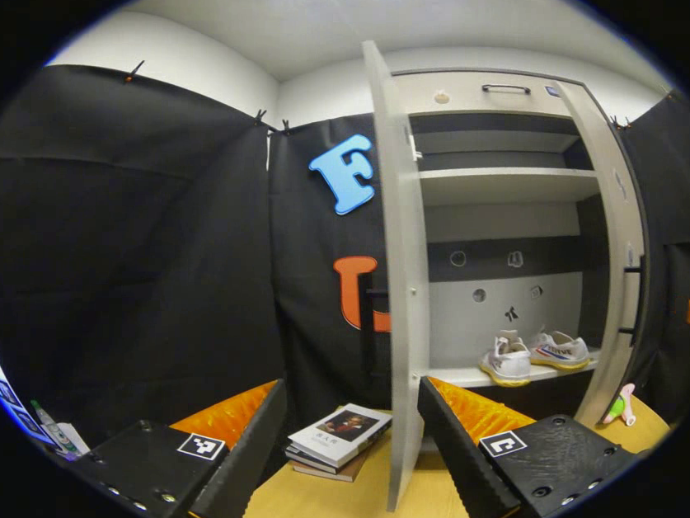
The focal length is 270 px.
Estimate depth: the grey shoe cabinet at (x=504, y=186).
18.6 inches
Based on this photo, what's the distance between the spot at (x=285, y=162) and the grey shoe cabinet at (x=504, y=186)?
34.9 inches
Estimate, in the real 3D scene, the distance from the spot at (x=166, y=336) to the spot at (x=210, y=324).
6.5 inches
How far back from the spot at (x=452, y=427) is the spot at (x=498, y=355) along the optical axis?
11.7 inches
